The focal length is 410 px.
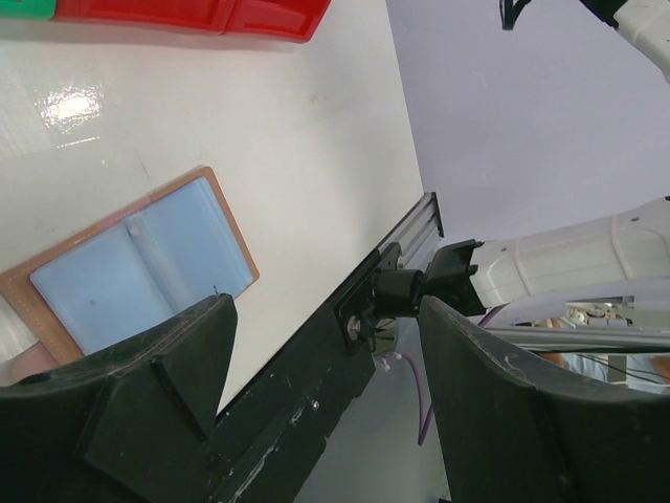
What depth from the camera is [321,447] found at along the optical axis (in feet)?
1.43

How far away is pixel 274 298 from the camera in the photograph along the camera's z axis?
38.4 centimetres

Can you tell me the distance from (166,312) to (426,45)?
0.60 m

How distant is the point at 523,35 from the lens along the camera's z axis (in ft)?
1.96

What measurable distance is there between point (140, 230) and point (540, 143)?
2.031 feet

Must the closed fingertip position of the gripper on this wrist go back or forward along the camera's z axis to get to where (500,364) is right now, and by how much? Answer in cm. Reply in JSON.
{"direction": "back", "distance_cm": 6.7}

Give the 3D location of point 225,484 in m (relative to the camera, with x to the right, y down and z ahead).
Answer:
(-0.091, 0.183, 0.324)

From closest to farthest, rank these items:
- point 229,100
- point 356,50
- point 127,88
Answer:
1. point 127,88
2. point 229,100
3. point 356,50

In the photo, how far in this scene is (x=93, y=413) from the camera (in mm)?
64

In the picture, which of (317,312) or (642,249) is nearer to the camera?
(642,249)

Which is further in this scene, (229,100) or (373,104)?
(373,104)

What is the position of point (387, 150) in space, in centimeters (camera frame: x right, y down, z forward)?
(7.3, -15.8, 61.7)

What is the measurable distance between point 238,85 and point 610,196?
0.60m

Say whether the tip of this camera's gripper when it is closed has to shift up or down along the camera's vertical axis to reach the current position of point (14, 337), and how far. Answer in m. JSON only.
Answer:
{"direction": "down", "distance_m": 0.026}

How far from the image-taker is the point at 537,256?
1.323 feet

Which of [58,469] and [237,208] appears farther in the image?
[237,208]

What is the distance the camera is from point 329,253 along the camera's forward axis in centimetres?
46.6

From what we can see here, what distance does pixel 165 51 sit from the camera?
29.1cm

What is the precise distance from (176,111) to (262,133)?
0.304ft

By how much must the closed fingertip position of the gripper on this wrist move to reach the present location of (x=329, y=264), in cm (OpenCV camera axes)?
(-0.7, -0.6, 31.6)

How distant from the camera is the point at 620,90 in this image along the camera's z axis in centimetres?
57.8

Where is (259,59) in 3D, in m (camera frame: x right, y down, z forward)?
(-0.074, -0.181, 0.376)

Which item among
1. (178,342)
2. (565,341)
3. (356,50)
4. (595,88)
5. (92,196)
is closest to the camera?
(178,342)

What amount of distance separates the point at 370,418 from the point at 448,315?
0.46 metres

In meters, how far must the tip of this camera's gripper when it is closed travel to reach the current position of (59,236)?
0.17

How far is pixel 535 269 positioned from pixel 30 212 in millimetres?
412

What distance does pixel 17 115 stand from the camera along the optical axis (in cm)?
21.3
